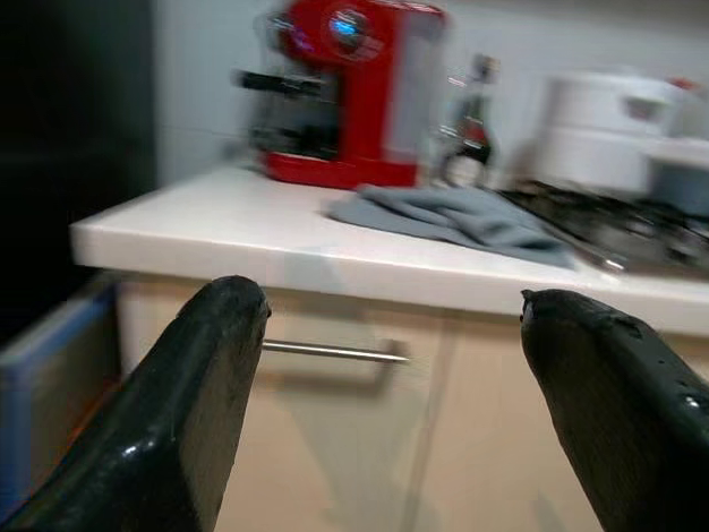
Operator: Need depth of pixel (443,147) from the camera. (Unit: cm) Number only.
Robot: 77.9
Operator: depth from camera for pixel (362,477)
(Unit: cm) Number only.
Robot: 46.6
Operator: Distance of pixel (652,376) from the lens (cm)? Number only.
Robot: 6.4
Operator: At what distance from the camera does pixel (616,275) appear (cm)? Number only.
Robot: 41.7
